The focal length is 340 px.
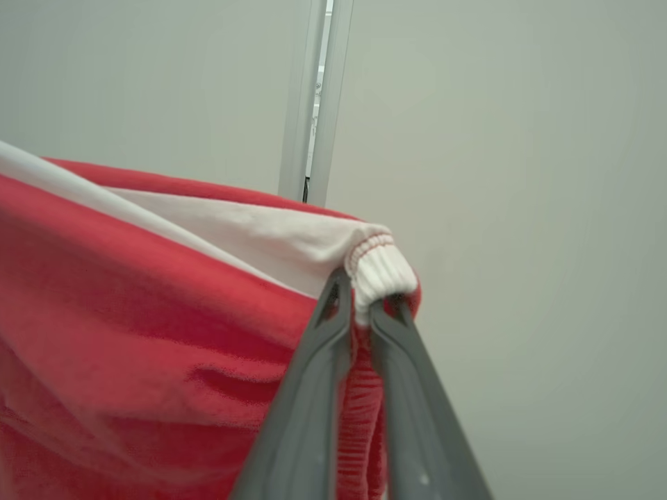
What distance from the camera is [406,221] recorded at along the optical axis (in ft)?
1.687

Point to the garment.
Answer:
(112, 334)

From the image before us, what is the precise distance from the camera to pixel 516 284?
48.0 cm

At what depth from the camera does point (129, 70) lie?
0.598 m

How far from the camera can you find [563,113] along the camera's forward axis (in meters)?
0.446

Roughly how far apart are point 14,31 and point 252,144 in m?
0.561

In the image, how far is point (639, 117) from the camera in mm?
421

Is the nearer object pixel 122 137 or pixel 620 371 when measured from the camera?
pixel 620 371

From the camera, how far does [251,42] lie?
0.539 metres

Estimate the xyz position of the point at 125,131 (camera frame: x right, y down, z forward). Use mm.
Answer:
(-369, -210, 616)

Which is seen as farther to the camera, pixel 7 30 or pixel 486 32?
pixel 7 30

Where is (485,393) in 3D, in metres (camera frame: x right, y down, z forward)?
(0.227, 0.215, 0.502)

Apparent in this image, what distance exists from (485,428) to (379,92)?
0.531 meters

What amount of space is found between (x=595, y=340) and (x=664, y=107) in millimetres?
322

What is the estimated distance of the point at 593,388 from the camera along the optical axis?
46.1 cm

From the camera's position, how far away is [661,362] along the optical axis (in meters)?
0.435

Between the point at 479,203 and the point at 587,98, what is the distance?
7.65 inches
